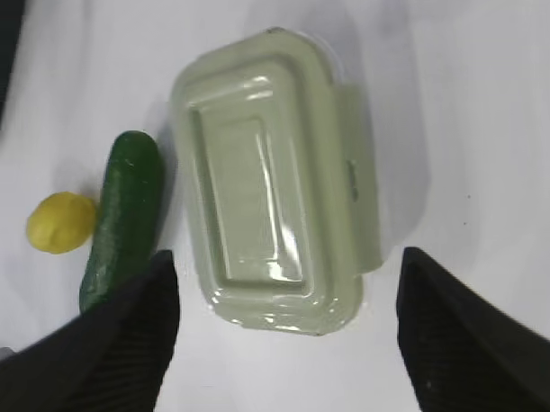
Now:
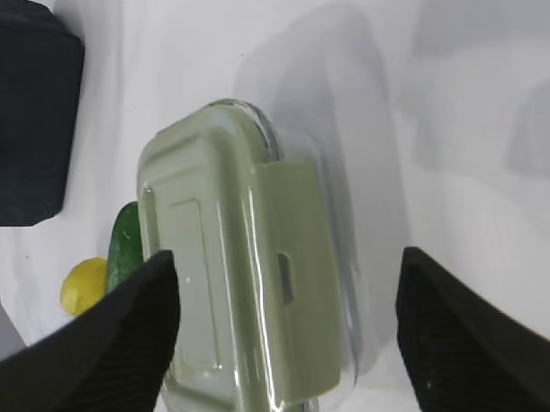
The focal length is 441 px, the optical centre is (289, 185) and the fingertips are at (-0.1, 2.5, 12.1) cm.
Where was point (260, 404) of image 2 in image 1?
[332, 277]
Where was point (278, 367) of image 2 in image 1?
[348, 247]
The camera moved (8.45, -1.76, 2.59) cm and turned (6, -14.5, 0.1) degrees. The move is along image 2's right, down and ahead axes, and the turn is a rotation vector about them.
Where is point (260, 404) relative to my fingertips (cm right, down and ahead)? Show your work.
Match in image 1: (332, 277)
Lens distortion: small
Without the rotation = (332, 277) rotated by (-6, 14.5, -0.1) degrees = (454, 334)
Parallax in x = 454 − 260 = 194 px
Pixels from centre = 454 − 289 = 165 px
Depth = (focal length × move right − pixels from centre × move ahead) ÷ parallax = (441 × 8.45 − 165 × 2.59) ÷ 194 = (3726.45 − 427.35) ÷ 194 = 3299.1 ÷ 194 = 17.0 cm
Right of the camera = (x − centre x) × depth ÷ focal length = (260 − 289) × 17.0 ÷ 441 = -1.1 cm
Down from the camera = (y − centre y) × depth ÷ focal length = (404 − 185) × 17.0 ÷ 441 = 8.4 cm
Offset = (right, down, depth) − fingertips = (-1.1, 8.4, 17.0) − (-0.1, 2.5, 12.1) = (-1.0, 5.9, 4.9) cm
Is that point where the fingertips would close? no
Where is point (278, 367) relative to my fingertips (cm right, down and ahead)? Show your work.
Match in image 1: (348, 247)
Lens distortion: small
Without the rotation = (348, 247) rotated by (-6, 14.5, -0.1) degrees = (471, 301)
Parallax in x = 471 − 278 = 193 px
Pixels from centre = 471 − 289 = 182 px
Depth = (focal length × move right − pixels from centre × move ahead) ÷ parallax = (441 × 8.45 − 182 × 2.59) ÷ 193 = (3726.45 − 471.38) ÷ 193 = 3255.07 ÷ 193 = 16.9 cm
Right of the camera = (x − centre x) × depth ÷ focal length = (278 − 289) × 16.9 ÷ 441 = -0.4 cm
Down from the camera = (y − centre y) × depth ÷ focal length = (367 − 185) × 16.9 ÷ 441 = 7.0 cm
Offset = (right, down, depth) − fingertips = (-0.4, 7.0, 16.9) − (-0.1, 2.5, 12.1) = (-0.3, 4.5, 4.8) cm
Is that point where the fingertips would close? no
